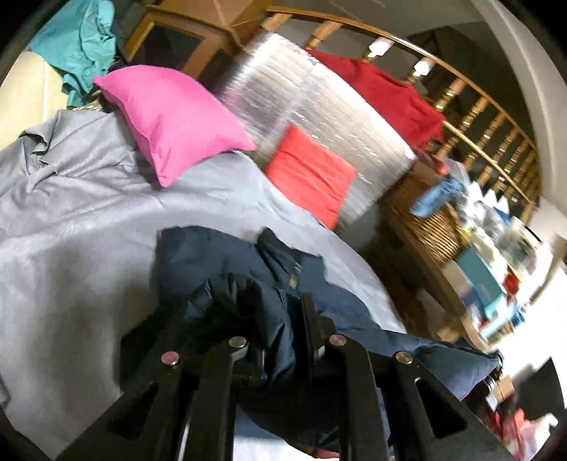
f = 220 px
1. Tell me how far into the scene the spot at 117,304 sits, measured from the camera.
about 201 millimetres
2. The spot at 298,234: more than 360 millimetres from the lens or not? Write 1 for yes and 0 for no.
1
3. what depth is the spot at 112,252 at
about 240 millimetres
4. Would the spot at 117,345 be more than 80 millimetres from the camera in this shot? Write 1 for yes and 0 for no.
1
